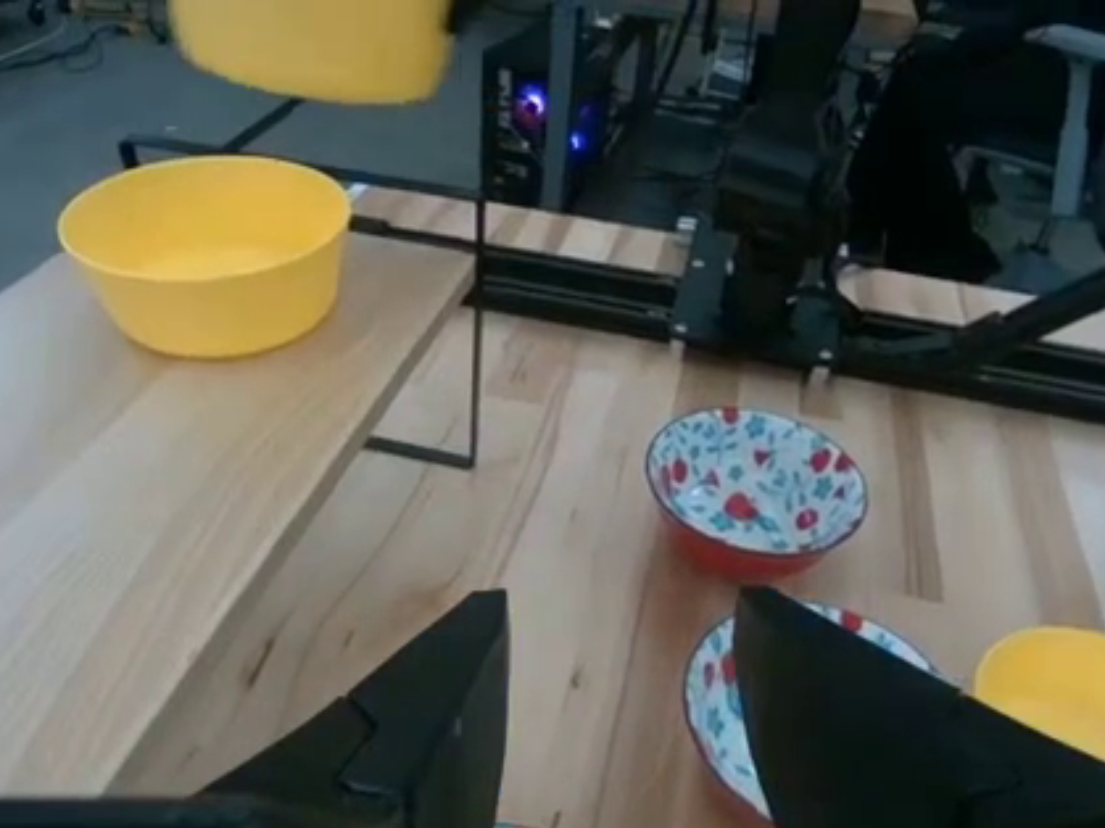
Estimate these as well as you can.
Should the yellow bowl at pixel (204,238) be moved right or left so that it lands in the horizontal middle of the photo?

right

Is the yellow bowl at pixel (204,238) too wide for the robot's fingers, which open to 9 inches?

no

